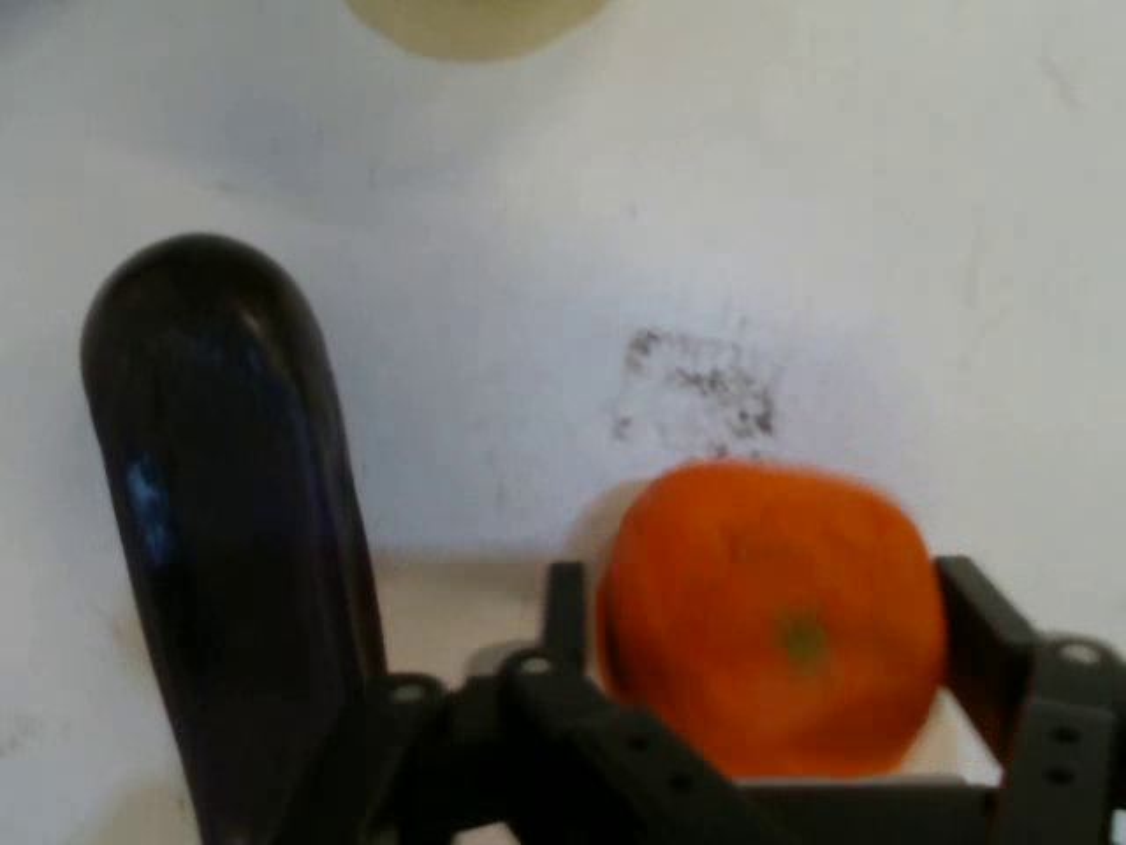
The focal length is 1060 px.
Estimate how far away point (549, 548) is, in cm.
21.7
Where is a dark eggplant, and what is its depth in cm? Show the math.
Location: (204, 360)
Opposite edges: (128, 561), (357, 508)
Span in the image = √((357 − 128)² + (561 − 508)²) = 235 px
Real span ≈ 3.9 cm
Depth = focal length × real span / span in the image = 1060 × 3.9 / 235 = 17.6 cm
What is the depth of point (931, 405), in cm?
22.5
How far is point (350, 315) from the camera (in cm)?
21.6
